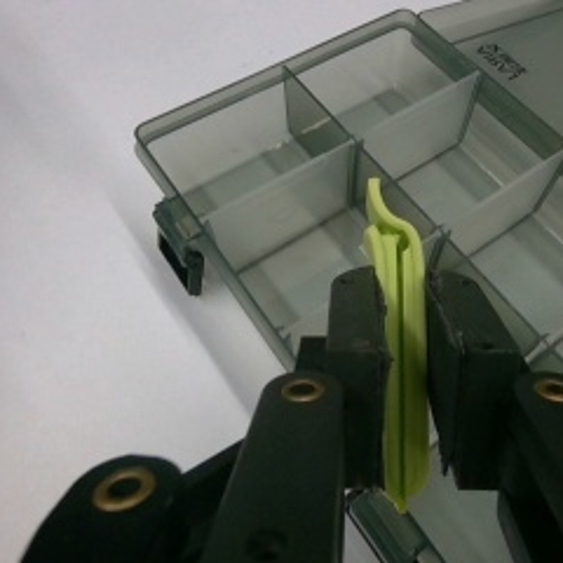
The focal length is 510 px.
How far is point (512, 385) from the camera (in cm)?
7.4
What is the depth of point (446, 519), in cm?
16.5
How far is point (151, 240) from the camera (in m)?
0.21
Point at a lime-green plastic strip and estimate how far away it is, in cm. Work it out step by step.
Pixel: (399, 341)
Endpoints: (392, 212), (414, 493)
Size in pixels = √((414 - 392)² + (493 - 212)²) = 282 px
True size ≈ 4.8 cm
Distance from the camera = focal length × true size / size in pixels = 510 × 4.8 / 282 = 8.7 cm
